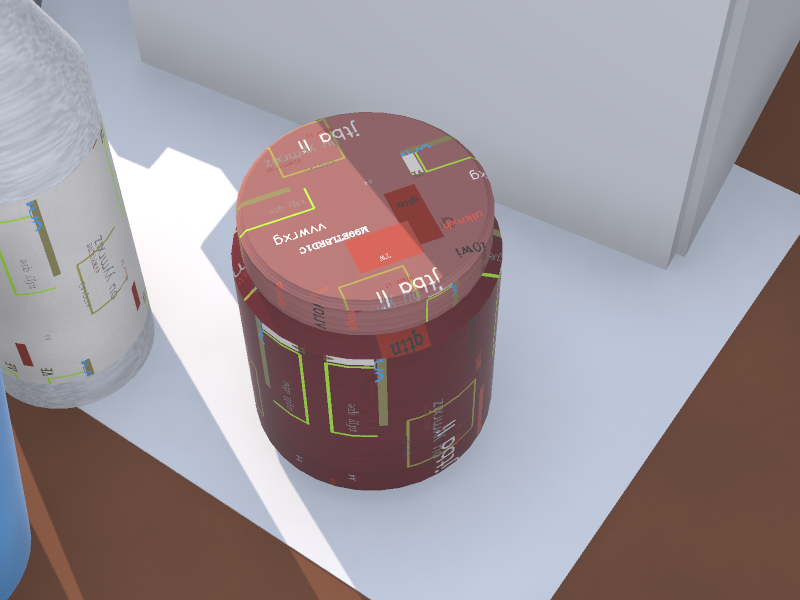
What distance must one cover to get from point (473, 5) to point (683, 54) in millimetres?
69

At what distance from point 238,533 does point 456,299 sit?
4.43 inches

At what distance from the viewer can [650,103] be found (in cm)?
43.3

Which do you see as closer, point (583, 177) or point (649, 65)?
point (649, 65)

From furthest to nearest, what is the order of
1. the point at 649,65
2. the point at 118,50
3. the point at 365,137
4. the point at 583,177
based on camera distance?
1. the point at 118,50
2. the point at 583,177
3. the point at 649,65
4. the point at 365,137

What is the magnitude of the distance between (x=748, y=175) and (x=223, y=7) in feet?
0.66

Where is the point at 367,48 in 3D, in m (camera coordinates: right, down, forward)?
(-0.011, -0.086, 0.480)

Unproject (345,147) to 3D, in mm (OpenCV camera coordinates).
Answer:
(-15, -43, 392)

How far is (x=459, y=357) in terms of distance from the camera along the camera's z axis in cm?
39.0

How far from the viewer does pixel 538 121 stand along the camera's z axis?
1.524ft

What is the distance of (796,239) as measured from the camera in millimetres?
497

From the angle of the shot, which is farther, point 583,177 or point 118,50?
point 118,50

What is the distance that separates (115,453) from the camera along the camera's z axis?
44.8 cm

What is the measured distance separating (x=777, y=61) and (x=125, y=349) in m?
0.26

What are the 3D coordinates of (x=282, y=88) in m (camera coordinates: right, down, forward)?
(-0.044, -0.078, 0.520)

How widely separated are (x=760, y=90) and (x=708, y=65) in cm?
10.1

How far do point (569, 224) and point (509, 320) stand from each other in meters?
0.04

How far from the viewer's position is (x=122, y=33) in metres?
0.56

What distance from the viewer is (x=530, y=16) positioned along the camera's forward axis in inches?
16.98

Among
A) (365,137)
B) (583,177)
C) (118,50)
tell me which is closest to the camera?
(365,137)

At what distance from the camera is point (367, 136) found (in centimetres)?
39.4

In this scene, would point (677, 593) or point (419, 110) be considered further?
point (419, 110)

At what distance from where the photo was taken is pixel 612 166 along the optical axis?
463mm
